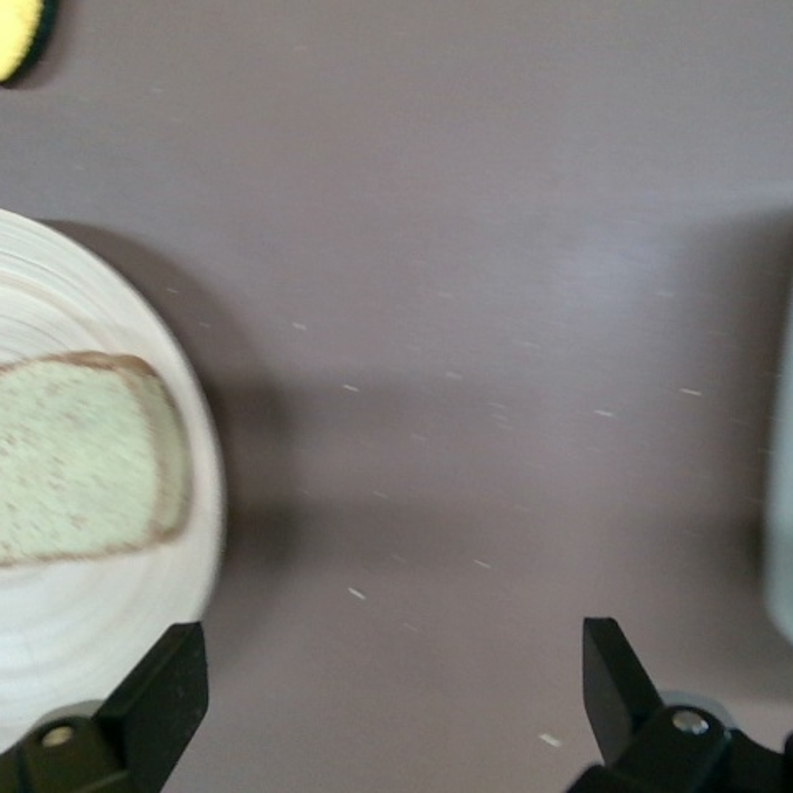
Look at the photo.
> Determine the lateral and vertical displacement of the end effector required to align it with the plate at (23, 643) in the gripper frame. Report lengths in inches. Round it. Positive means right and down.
[-9, 4]
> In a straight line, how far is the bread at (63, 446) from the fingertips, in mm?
264
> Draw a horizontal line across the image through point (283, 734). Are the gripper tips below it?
no
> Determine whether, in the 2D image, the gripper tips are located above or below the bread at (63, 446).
below
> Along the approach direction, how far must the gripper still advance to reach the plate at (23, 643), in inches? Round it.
8
